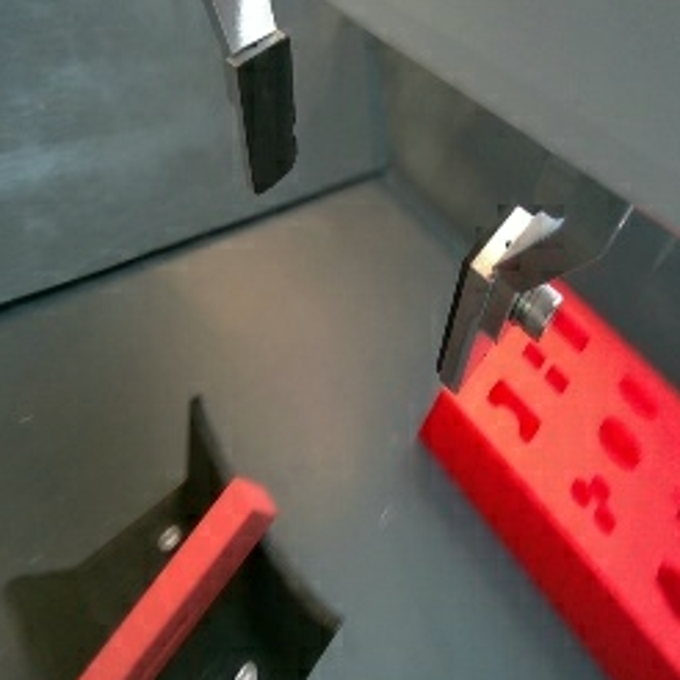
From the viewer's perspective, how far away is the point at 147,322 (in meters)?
0.351

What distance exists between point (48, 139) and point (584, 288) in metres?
0.539

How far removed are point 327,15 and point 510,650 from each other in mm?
542

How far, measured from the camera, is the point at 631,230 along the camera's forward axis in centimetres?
46.0

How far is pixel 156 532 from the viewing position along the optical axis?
262mm

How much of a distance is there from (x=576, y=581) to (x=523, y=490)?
5.8 cm

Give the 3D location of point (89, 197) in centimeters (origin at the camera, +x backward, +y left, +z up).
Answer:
(-35.1, 20.7, 8.8)

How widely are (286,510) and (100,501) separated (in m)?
0.119

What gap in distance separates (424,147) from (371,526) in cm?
40.4

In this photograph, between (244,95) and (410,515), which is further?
(410,515)

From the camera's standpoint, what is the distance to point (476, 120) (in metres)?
0.532

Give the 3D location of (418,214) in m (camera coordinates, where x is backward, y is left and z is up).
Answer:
(-0.574, -0.105, 0.126)

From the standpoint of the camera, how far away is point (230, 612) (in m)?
0.251

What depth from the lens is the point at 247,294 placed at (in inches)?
15.83

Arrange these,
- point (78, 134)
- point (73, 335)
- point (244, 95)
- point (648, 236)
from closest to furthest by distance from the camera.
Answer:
1. point (244, 95)
2. point (73, 335)
3. point (78, 134)
4. point (648, 236)

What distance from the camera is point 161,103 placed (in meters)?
0.393

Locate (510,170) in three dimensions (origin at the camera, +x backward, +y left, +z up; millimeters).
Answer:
(-518, -205, 154)

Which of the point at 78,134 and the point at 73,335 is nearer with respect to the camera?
the point at 73,335

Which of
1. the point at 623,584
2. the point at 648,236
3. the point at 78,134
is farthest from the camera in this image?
the point at 648,236

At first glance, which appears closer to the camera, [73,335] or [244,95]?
[244,95]

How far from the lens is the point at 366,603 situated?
286 millimetres

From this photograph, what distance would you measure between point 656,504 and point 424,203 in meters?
0.368

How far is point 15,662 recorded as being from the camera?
0.710 feet
